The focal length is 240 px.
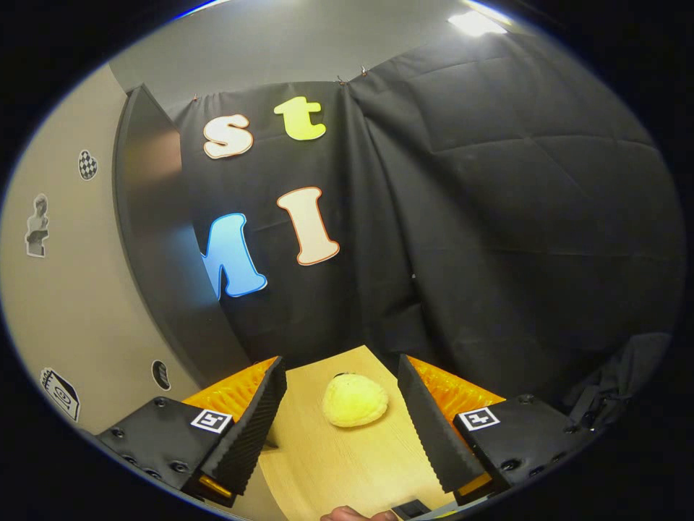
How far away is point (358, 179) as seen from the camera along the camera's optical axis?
844 mm

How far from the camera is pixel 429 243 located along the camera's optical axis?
761 millimetres

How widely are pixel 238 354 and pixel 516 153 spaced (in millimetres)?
1002

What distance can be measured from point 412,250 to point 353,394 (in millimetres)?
577

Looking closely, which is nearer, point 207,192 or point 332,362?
point 207,192

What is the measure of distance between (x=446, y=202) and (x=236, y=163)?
0.743 meters

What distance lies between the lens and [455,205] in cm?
65.2

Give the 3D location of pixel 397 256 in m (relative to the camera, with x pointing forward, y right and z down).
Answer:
(0.848, 0.191, -0.017)

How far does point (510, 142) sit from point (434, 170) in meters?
0.287

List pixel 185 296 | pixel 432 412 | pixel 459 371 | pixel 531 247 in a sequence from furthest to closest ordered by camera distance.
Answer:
pixel 459 371 → pixel 531 247 → pixel 185 296 → pixel 432 412

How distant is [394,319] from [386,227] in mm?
420

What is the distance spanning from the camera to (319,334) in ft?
2.771

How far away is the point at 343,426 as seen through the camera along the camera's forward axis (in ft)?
1.408

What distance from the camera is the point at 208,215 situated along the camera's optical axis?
0.667 meters

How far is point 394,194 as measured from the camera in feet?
2.685

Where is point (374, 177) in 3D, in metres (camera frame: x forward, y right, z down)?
(0.842, 0.107, -0.366)

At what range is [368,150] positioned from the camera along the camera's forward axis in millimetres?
837

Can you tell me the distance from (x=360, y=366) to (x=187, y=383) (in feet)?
1.962

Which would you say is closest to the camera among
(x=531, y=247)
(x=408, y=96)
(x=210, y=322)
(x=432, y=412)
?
(x=432, y=412)

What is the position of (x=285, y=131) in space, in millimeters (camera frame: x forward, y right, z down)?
(762, -238, -586)

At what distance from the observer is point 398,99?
0.668m

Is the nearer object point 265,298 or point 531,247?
point 531,247

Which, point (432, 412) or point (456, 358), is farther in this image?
point (456, 358)
